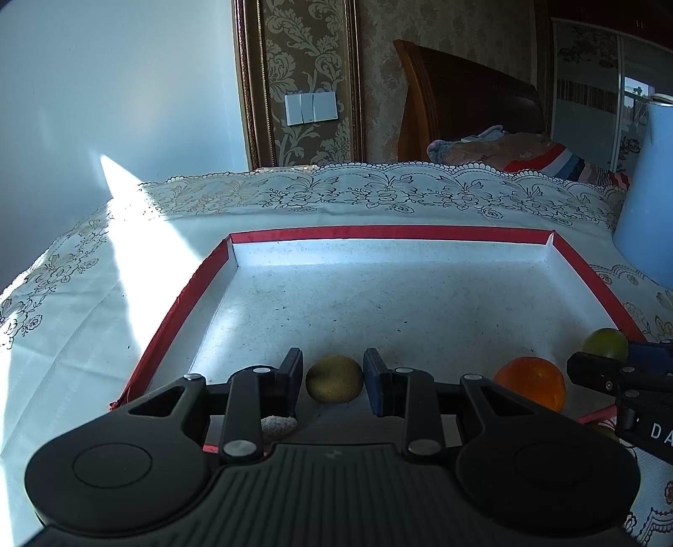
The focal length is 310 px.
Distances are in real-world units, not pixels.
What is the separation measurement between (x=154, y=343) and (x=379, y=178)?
0.413 metres

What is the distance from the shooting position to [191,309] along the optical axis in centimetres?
20.7

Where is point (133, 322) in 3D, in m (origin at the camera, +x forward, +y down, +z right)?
(0.225, 0.035, -0.166)

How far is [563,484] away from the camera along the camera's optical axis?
0.040 m

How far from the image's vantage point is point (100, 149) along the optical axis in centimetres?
56.0

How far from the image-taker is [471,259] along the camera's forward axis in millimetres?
266

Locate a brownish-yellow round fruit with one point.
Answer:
[334,378]

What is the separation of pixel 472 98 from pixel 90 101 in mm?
1450

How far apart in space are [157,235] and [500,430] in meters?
0.409

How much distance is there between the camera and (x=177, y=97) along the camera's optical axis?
611mm

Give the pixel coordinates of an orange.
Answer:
(531, 385)

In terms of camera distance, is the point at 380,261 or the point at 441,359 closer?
the point at 441,359

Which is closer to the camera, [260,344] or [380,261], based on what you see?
[260,344]

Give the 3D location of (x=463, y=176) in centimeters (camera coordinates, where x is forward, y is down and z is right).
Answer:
(48.1, -17.6, 22.2)

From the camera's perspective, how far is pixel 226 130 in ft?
2.355

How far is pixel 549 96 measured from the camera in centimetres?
204.7

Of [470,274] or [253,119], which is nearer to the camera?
[470,274]

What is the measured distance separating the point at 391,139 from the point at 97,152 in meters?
0.990

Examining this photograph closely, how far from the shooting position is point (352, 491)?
4.8cm
